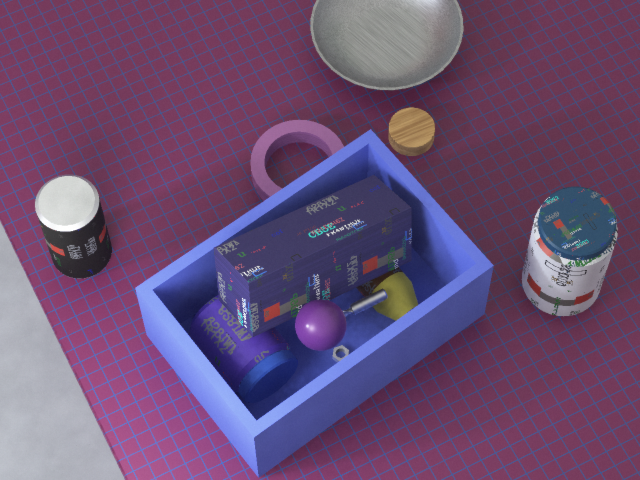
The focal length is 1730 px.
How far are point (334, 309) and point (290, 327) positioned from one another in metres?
0.127

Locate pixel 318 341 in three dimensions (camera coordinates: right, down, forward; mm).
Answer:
(-1, 101, 1720)

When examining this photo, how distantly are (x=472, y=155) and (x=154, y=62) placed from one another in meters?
0.382

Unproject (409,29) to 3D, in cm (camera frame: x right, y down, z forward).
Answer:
(10.4, -24.4, 200.8)

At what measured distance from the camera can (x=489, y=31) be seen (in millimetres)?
2011

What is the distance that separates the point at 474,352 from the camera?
183.1 cm

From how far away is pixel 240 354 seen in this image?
1.752 m

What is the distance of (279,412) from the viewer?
1.675 meters

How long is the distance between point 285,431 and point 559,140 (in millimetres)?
486

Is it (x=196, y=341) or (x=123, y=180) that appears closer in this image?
(x=196, y=341)

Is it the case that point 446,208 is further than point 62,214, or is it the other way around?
point 446,208

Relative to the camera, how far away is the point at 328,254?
172.9 cm

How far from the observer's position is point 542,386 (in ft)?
5.949

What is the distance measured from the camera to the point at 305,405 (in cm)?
169.2

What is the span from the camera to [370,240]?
69.05 inches

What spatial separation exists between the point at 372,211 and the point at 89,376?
348mm

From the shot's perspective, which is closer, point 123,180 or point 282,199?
point 282,199
